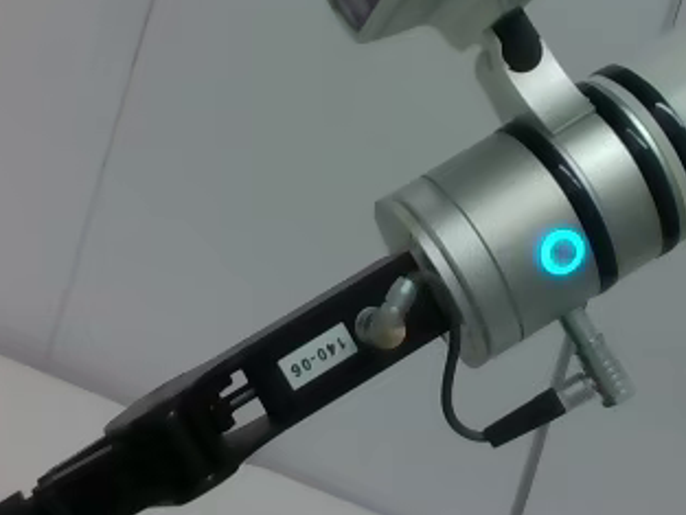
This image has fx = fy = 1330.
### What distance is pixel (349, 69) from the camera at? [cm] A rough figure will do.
93

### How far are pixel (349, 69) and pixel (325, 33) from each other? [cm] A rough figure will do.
3

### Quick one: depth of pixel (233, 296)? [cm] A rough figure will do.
97

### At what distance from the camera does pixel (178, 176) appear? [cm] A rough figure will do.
98

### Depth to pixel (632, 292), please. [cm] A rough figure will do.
86

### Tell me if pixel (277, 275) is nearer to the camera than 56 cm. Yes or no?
No

